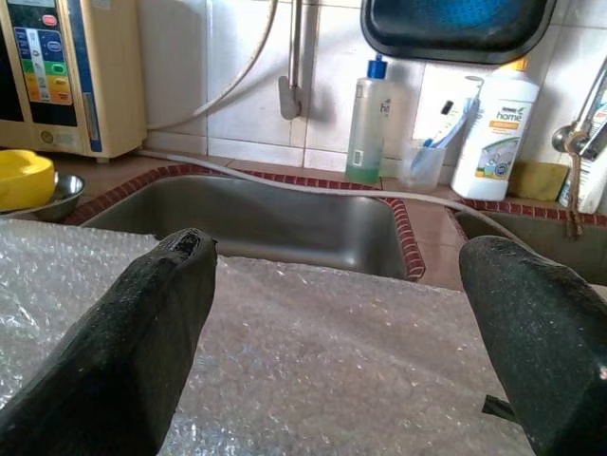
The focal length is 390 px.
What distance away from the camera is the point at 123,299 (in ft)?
0.212

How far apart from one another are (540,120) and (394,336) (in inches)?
22.81

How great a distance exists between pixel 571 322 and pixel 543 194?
0.728 m

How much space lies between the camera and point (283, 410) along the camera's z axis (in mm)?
217

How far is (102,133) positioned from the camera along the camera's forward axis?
0.596 m

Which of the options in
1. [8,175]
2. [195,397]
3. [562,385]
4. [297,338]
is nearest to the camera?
[562,385]

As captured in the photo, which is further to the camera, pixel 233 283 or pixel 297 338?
pixel 233 283

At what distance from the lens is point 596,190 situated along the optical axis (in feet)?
2.028

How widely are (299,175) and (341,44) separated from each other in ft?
0.782

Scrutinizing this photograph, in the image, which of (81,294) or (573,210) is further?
(573,210)

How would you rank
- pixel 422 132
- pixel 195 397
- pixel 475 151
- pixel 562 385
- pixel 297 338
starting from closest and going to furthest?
pixel 562 385 < pixel 195 397 < pixel 297 338 < pixel 475 151 < pixel 422 132

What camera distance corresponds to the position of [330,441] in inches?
8.12

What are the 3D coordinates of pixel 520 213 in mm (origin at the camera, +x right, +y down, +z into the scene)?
(368, -15, 636)

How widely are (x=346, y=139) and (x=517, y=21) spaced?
1.032ft

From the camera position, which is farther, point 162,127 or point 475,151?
point 162,127

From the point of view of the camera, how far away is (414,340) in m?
0.266

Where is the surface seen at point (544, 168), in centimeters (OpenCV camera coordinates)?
(42.7, -9.4, 66.1)

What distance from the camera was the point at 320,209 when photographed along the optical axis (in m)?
0.668

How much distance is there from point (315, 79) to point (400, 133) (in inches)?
7.26

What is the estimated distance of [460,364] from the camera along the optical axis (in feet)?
0.826

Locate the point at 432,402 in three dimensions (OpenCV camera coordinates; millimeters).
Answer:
(78, 108, 224)

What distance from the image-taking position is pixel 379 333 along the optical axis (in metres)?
0.268

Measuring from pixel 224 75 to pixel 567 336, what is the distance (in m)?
0.725
